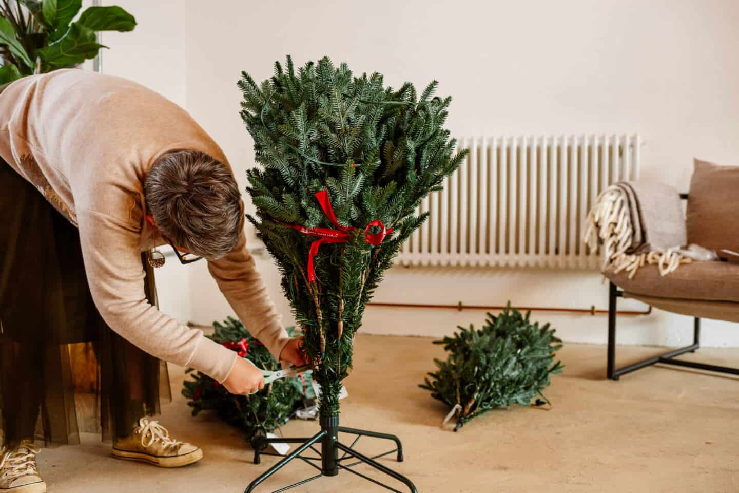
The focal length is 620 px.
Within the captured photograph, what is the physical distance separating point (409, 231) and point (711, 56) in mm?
2348

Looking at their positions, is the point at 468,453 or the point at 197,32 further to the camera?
the point at 197,32

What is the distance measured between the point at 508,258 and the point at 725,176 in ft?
3.35

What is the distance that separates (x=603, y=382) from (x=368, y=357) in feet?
3.40

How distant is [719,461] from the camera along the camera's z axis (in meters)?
1.75

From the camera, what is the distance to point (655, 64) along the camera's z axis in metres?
3.04

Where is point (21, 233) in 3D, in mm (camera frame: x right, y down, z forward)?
(-884, -33, 1573)

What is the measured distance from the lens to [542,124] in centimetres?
317

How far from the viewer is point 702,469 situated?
170 centimetres

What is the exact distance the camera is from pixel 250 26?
3512 mm

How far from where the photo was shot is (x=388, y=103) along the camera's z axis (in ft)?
4.46

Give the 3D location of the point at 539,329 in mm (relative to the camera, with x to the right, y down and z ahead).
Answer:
(658, 323, 2395)

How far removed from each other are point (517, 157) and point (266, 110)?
200 centimetres

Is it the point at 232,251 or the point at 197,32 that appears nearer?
the point at 232,251

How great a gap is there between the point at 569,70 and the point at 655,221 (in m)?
0.99

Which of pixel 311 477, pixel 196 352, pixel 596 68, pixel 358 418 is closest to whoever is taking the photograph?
pixel 196 352

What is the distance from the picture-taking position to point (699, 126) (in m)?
3.01

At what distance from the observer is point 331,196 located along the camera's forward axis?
51.9 inches

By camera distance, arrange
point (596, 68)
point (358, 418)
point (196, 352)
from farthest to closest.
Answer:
1. point (596, 68)
2. point (358, 418)
3. point (196, 352)

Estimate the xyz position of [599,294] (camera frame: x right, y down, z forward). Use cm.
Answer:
(117, 24, 314)

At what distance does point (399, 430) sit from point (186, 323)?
196 cm

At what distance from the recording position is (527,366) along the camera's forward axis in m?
2.21
